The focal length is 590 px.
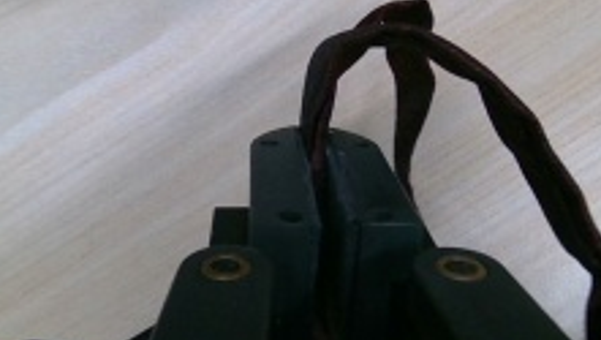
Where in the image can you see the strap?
[509, 131]

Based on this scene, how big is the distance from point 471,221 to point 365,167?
6.7cm

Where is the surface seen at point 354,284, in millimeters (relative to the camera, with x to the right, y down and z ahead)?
(8, 17, 86)

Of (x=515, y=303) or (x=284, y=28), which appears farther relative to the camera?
(x=284, y=28)

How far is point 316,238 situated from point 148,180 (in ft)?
0.270

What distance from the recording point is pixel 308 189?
96mm

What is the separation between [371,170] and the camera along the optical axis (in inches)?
3.97

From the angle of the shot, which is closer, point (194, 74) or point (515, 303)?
point (515, 303)

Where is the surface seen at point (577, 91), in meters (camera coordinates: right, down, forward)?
(0.075, -0.021, 0.164)

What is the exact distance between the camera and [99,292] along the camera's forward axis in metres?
0.152

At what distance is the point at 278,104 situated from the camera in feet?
0.523

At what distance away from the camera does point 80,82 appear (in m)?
0.158

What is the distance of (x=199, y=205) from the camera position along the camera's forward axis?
0.511 feet

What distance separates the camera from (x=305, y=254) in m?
0.086

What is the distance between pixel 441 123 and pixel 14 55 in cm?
11.8

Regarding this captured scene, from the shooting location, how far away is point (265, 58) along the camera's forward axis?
0.161 m

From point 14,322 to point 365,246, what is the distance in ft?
0.364
